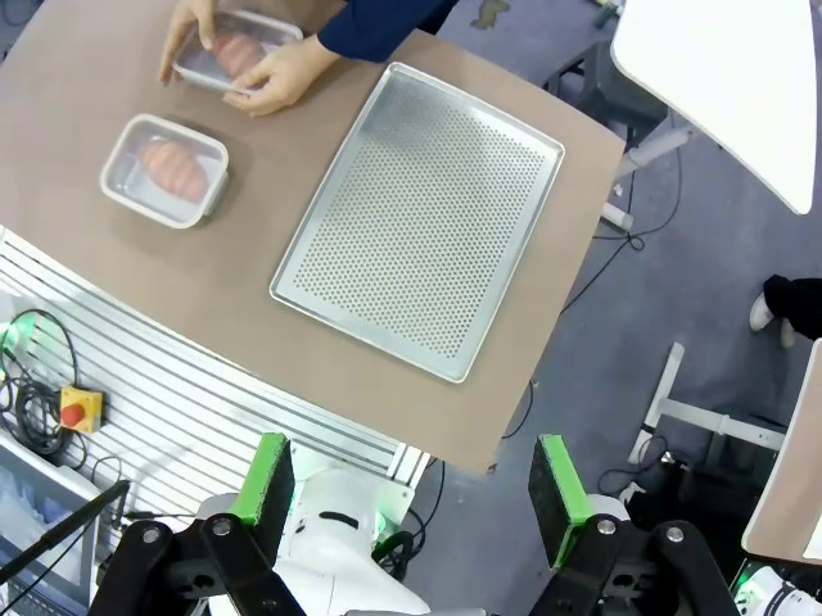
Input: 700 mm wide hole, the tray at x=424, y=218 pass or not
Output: yep
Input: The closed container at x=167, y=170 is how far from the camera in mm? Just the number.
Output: 586
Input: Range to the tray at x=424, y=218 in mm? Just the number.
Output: 663
